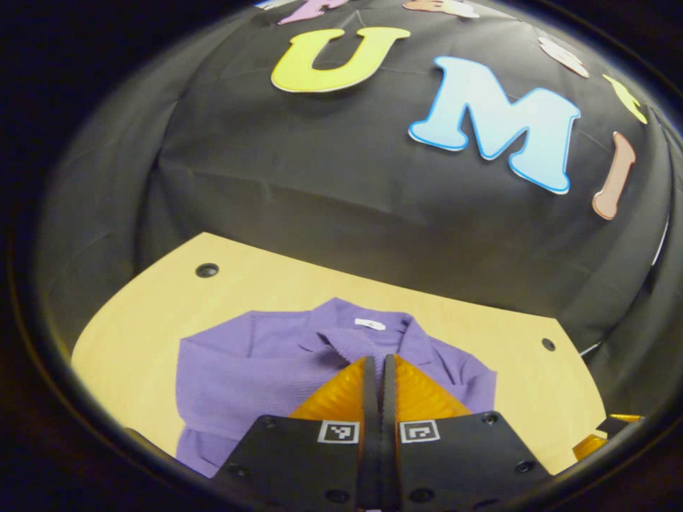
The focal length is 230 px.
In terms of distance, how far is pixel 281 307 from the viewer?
41.2 centimetres

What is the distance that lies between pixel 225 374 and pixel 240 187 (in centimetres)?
52.5

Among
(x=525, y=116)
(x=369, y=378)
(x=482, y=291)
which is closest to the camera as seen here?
(x=369, y=378)

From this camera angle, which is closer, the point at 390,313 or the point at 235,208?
the point at 390,313

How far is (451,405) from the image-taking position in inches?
2.70

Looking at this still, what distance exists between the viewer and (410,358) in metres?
0.334

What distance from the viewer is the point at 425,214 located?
45.4cm

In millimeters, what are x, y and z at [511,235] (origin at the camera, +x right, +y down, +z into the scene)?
(374, -55, 403)

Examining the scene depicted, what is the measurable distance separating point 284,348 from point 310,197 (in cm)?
36.7

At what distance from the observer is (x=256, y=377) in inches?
7.73

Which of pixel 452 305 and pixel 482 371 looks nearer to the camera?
pixel 482 371

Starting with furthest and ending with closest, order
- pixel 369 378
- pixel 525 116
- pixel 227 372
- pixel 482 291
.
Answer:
pixel 482 291 > pixel 525 116 > pixel 227 372 > pixel 369 378

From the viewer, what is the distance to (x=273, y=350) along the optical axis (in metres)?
0.301

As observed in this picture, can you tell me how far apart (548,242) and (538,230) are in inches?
2.17

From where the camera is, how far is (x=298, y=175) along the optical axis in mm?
497

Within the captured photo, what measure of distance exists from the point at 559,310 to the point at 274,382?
793 millimetres

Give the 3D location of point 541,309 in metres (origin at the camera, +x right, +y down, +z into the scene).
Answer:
(0.588, 0.184, 0.467)

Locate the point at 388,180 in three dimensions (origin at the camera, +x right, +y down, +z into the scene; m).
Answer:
(0.095, -0.181, 0.450)

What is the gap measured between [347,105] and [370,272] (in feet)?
1.511

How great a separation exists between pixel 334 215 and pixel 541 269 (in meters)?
0.552

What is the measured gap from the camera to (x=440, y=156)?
397 millimetres

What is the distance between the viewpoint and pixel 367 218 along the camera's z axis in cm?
49.5

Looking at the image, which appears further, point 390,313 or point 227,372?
point 390,313
